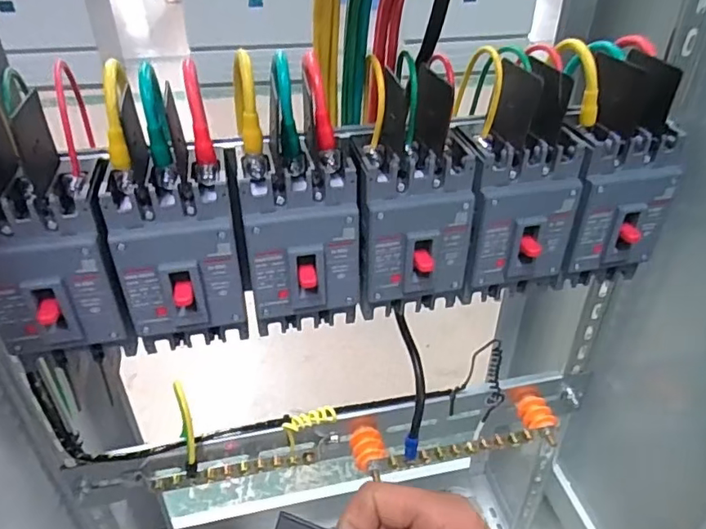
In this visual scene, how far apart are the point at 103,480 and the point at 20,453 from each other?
93 mm

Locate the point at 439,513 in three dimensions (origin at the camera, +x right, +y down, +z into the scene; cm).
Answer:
(4.6, 13.4, 29.7)

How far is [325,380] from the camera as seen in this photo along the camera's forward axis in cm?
119.8

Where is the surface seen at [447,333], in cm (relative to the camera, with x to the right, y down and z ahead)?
(23.4, 17.1, 137.0)

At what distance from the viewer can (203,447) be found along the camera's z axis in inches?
22.33

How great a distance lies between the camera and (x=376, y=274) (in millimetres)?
394

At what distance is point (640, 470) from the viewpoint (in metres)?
0.623

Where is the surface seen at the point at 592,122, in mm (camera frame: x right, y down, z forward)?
(174, -104, 401)

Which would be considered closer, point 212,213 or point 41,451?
point 212,213

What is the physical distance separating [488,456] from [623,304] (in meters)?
0.507

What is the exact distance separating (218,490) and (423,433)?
1.790ft

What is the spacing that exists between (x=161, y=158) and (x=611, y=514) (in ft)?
2.095

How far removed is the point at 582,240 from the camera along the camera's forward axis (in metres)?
0.420

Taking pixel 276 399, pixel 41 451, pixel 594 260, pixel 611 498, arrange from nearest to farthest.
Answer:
pixel 594 260
pixel 41 451
pixel 611 498
pixel 276 399

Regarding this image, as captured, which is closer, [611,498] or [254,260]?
[254,260]

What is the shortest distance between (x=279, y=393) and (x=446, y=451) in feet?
2.099

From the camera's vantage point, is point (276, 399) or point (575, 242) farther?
point (276, 399)

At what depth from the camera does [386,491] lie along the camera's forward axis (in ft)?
1.017

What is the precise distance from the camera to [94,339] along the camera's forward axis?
0.372m

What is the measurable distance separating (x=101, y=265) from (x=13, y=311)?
6.3 cm

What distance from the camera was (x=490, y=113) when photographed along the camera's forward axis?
1.262ft

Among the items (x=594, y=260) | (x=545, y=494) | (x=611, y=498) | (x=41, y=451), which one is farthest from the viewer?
(x=545, y=494)

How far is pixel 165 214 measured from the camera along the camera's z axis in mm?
345
